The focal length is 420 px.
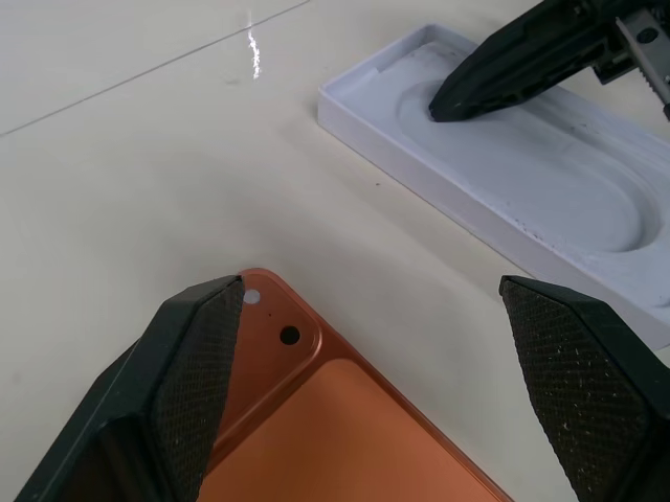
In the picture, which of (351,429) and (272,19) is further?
(272,19)

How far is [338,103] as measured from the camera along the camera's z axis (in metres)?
0.20

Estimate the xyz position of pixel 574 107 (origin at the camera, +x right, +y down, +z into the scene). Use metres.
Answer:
(0.128, -0.078, 0.218)

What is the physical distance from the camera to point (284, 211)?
0.18m

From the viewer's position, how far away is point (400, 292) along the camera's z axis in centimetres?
16.5

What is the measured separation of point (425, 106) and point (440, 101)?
1.7 cm

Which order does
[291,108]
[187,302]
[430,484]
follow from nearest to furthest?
[187,302]
[430,484]
[291,108]

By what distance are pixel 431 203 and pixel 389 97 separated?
0.241 feet

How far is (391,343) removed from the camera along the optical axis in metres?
0.15

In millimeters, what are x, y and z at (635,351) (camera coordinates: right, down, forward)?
(48, 16, 65)

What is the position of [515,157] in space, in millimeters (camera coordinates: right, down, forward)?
(91, -48, 207)

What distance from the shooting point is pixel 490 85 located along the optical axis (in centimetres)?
19.4

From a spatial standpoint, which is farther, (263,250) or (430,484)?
(263,250)

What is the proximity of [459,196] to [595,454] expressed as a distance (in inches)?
4.99

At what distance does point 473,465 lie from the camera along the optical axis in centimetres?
12.8

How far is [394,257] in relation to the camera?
17.4 centimetres

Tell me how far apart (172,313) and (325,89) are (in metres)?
0.17

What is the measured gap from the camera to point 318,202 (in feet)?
0.62

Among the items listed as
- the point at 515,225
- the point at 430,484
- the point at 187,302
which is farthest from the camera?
the point at 515,225

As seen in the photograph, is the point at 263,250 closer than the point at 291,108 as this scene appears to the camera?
Yes

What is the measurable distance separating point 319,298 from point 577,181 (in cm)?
14.1

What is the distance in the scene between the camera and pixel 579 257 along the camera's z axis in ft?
0.56

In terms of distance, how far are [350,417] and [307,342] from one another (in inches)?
1.14
